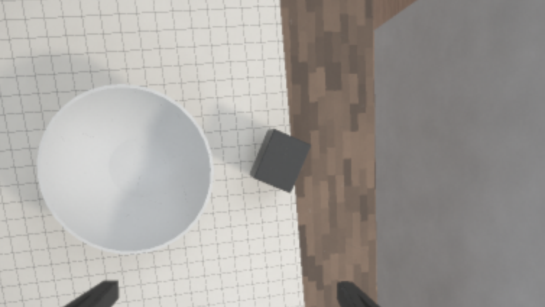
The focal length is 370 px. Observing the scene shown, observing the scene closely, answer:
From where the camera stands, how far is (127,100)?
0.381 metres

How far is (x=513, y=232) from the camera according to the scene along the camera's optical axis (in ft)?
1.785

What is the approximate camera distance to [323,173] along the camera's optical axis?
0.451m

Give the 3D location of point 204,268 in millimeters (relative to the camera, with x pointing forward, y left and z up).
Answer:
(430, 82, -140)

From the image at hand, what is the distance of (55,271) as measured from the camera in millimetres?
404

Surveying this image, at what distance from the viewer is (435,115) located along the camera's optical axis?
0.736 metres

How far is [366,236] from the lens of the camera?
0.462 m

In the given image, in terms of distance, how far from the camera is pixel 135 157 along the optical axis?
1.352 feet

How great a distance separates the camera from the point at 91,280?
410 millimetres
